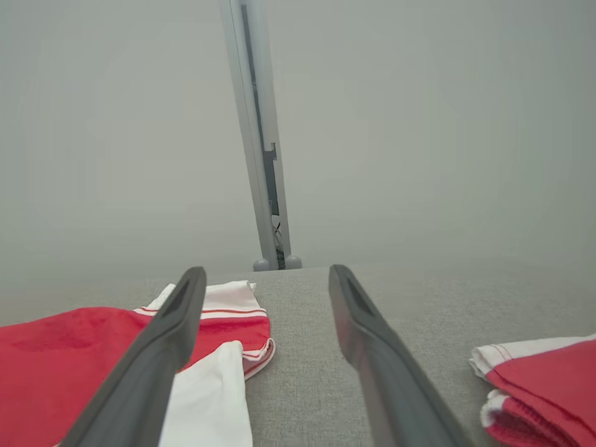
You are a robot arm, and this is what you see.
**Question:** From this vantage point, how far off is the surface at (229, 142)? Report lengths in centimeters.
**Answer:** 62.9 centimeters.

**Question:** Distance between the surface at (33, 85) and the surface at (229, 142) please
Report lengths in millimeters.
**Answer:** 410 millimeters.

